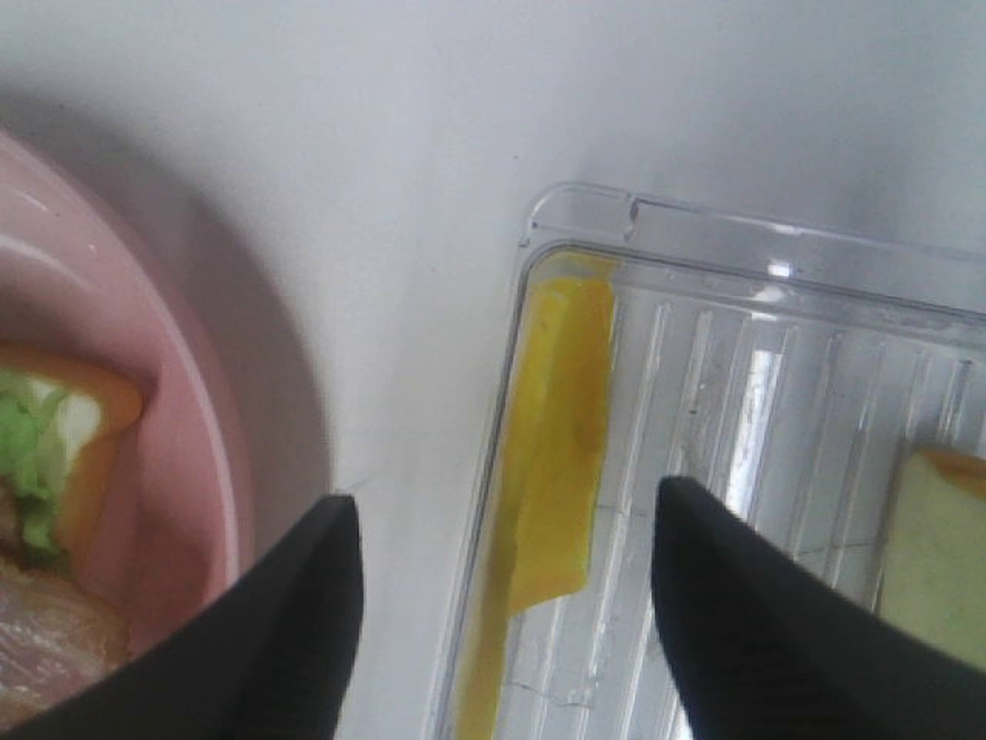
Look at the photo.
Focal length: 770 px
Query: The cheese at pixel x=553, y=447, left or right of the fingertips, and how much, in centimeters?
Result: 1.5 centimeters right
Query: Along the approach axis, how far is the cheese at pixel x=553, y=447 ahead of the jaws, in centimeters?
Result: 5.3 centimeters
